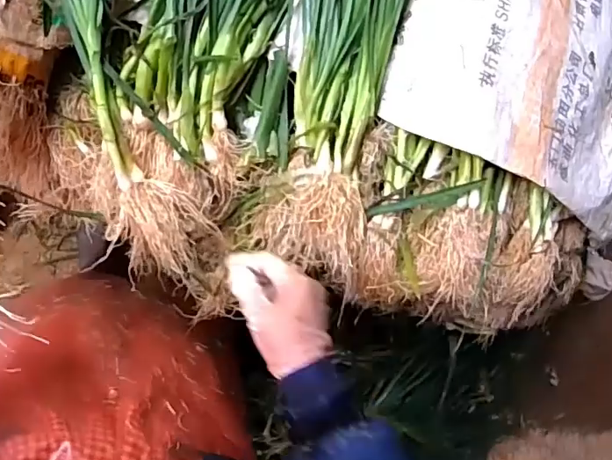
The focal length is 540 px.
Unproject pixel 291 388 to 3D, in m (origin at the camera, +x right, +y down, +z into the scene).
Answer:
(-0.007, 0.130, 0.430)

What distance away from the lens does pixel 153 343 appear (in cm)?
56.9

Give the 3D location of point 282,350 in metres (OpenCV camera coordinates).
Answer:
(-0.016, 0.100, 0.442)

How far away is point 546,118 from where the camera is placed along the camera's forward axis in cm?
56.3

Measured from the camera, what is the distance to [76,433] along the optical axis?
38.8cm

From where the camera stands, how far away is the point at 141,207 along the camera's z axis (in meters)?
0.534

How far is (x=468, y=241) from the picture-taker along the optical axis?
54.5cm

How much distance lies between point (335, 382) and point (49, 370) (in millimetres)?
263

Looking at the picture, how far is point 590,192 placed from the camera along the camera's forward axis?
0.609m

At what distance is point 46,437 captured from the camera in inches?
14.60

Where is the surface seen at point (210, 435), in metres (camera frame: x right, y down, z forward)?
(-0.077, 0.193, 0.473)

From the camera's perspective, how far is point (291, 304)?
1.471 ft

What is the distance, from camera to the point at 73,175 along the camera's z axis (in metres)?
0.632
